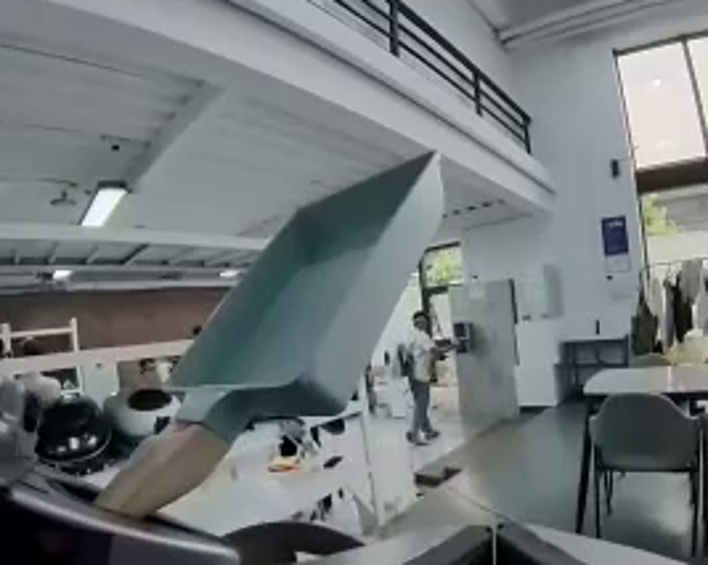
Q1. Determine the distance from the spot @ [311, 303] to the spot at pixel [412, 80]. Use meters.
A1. 2.76

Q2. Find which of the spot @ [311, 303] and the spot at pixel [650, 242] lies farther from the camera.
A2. spot at pixel [650, 242]

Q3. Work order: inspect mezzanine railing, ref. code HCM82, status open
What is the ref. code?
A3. HCM82

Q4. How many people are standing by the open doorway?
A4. There is one person standing there.

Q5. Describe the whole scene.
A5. A grey-green scoop-like object with a brownish handle is held up in a bright, high-ceilinged workspace with a railed upper level. A person stands near a doorway in the background, and a grey chair and a table are on the right. Clothes appear to hang near the large window.

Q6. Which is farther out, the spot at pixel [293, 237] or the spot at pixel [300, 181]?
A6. spot at pixel [300, 181]

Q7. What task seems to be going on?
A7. Holding up a scoop or dustpan

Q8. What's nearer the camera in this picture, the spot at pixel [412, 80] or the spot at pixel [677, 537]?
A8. spot at pixel [677, 537]

